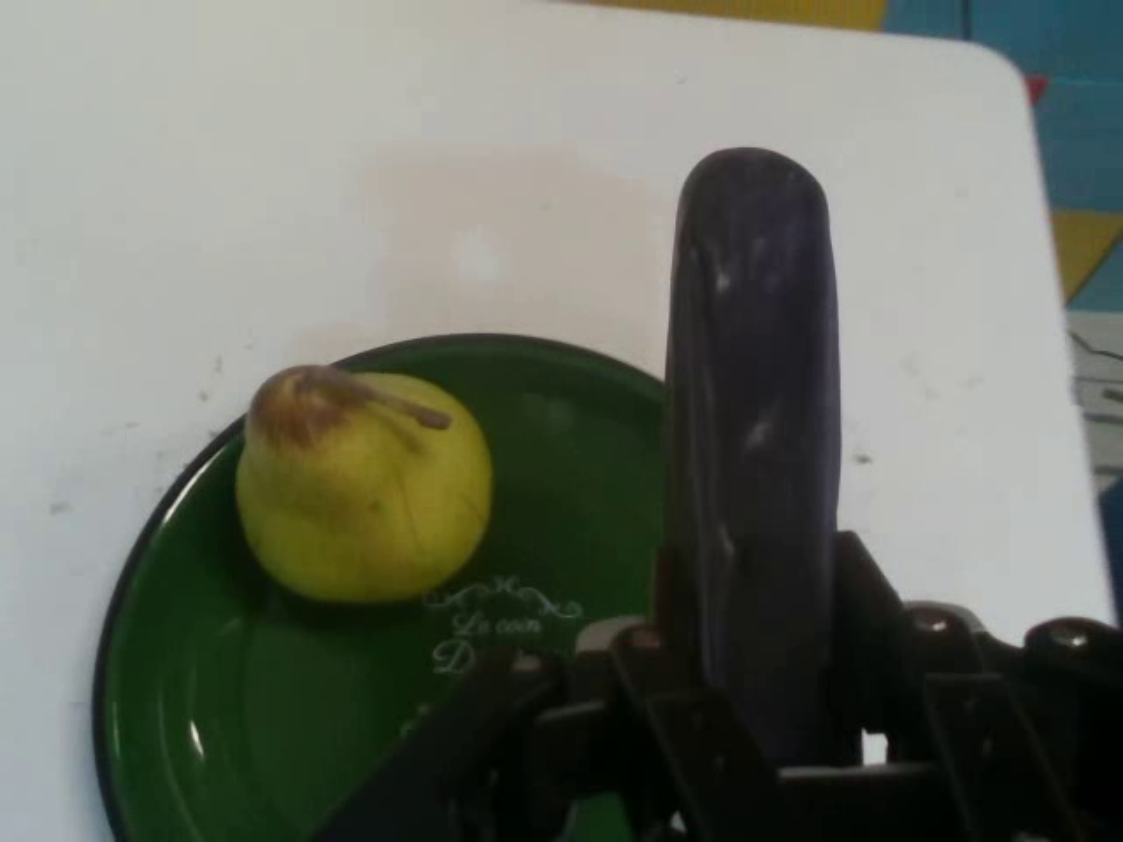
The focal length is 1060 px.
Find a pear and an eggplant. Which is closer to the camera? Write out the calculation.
Pear: pixel (365, 483), depth ≈ 30.4 cm
Eggplant: pixel (753, 421), depth ≈ 16.8 cm
Comparison: 16.8 < 30.4
Answer: eggplant
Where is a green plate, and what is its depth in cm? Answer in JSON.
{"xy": [192, 702], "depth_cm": 33.1}
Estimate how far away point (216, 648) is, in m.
0.343
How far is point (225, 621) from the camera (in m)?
0.348
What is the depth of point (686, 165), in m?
0.467
